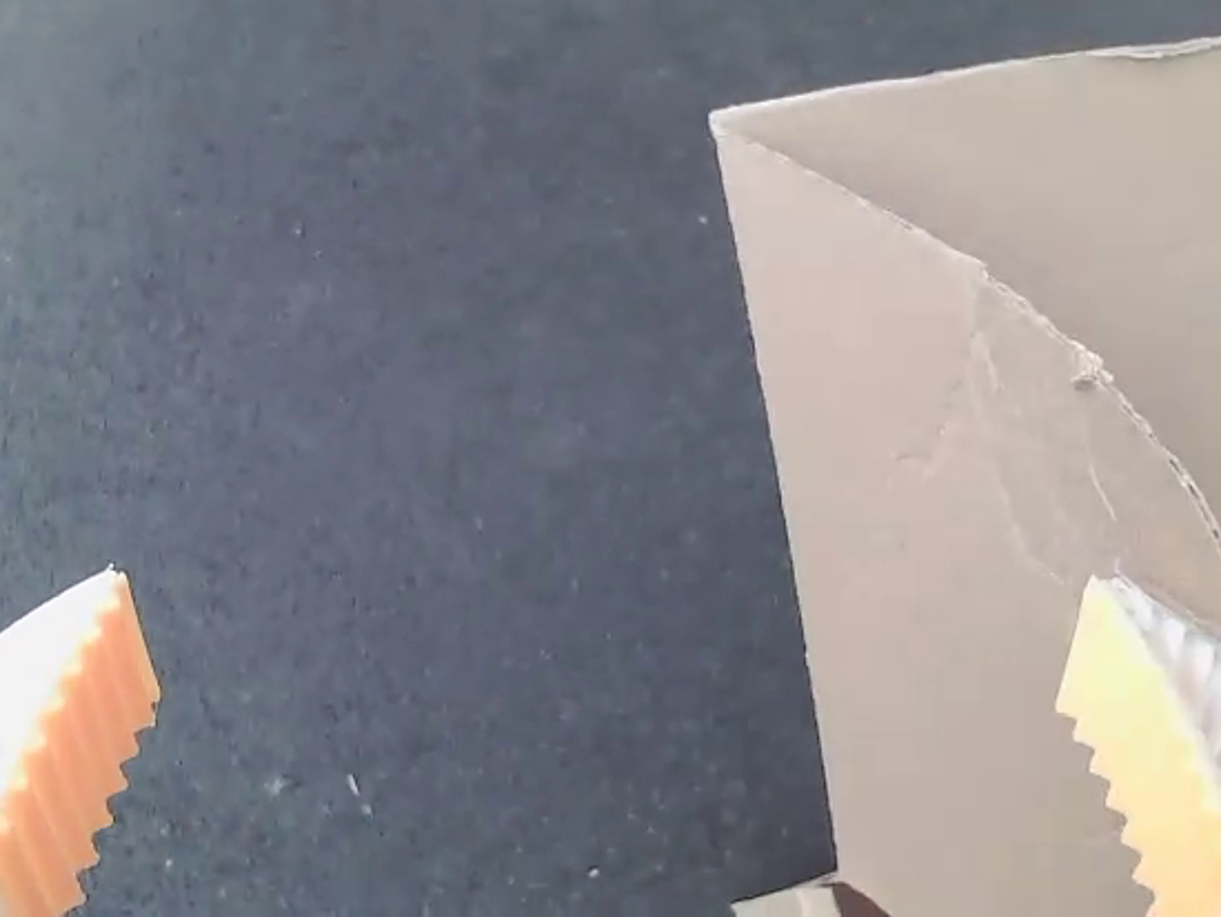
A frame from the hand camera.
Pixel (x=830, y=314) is 14.0 cm above the work surface.
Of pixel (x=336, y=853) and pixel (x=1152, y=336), pixel (x=336, y=853) is lower.
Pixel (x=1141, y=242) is 14.5 cm above the work surface.
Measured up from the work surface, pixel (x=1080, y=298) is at 14.2 cm.
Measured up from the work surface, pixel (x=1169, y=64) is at 15.7 cm.
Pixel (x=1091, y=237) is 14.6 cm above the work surface.
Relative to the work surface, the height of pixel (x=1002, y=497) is 12.9 cm.
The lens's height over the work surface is 29.5 cm.
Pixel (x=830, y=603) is 11.4 cm above the work surface.
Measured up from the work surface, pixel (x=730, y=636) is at 0.0 cm.
